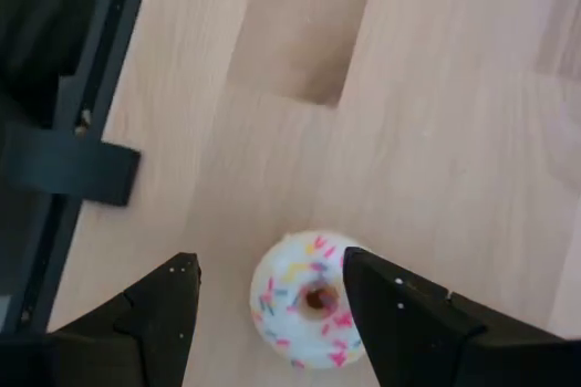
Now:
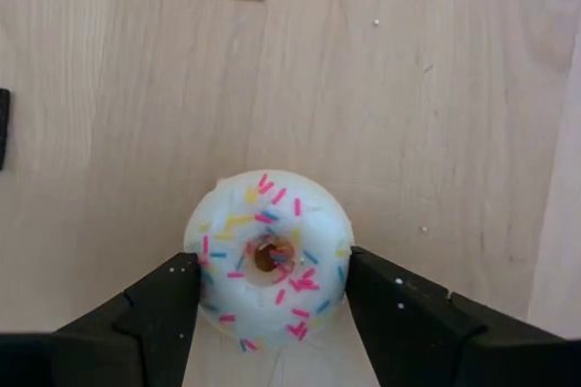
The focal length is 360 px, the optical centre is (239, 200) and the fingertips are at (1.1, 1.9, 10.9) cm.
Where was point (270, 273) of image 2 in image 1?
[318, 311]
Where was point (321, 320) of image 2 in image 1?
[356, 352]
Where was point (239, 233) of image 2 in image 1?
[297, 277]
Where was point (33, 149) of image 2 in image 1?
[151, 194]
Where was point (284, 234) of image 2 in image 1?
[332, 281]
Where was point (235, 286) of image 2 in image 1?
[290, 318]
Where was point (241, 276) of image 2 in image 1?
[296, 311]
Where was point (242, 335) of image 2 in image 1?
[293, 357]
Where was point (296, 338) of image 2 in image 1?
[335, 364]
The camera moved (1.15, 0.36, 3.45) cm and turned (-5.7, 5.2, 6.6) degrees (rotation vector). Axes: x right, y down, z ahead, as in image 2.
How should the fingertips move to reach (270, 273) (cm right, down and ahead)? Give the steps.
Match in image 1: (318, 311)
Lens distortion: small
Without the rotation = (318, 311) rotated by (5.7, -5.2, -6.6) degrees = (293, 264)
Disparity in x = 293 - 270 = 23 px
Pixels from centre = 293 - 239 = 54 px
Depth = (focal length * move right - pixels from centre * move ahead) / disparity = (360 * 1.15 - 54 * 3.45) / 23 = (414 - 186.3) / 23 = 227.7 / 23 = 9.9 cm
Right of the camera = (x - centre x) * depth / focal length = (270 - 239) * 9.9 / 360 = 0.9 cm
Down from the camera = (y - centre y) * depth / focal length = (273 - 200) * 9.9 / 360 = 2.0 cm
From the fingertips = (right, down, depth) - fingertips = (0.9, 2.0, 9.9) - (1.1, 1.9, 10.9) = (-0.2, 0.1, -1.0) cm
Would closing now pinch that exact spot? yes
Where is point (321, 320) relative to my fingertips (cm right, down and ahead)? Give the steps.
Match in image 1: (356, 352)
Lens distortion: small
Without the rotation = (356, 352) rotated by (5.7, -5.2, -6.6) degrees = (331, 297)
Disparity in y = 297 - 320 = -23 px
Pixels from centre = 297 - 200 = 97 px
Depth = (focal length * move down - pixels from centre * move ahead) / disparity = (360 * 0.36 - 97 * 3.45) / (-23) = (129.6 - 334.65) / (-23) = -205.05 / (-23) = 8.9 cm
Right of the camera = (x - centre x) * depth / focal length = (321 - 239) * 8.9 / 360 = 2.0 cm
Down from the camera = (y - centre y) * depth / focal length = (320 - 200) * 8.9 / 360 = 3.0 cm
From the fingertips = (right, down, depth) - fingertips = (2.0, 3.0, 8.9) - (1.1, 1.9, 10.9) = (0.9, 1.1, -2.0) cm
Would closing now pinch that exact spot? yes
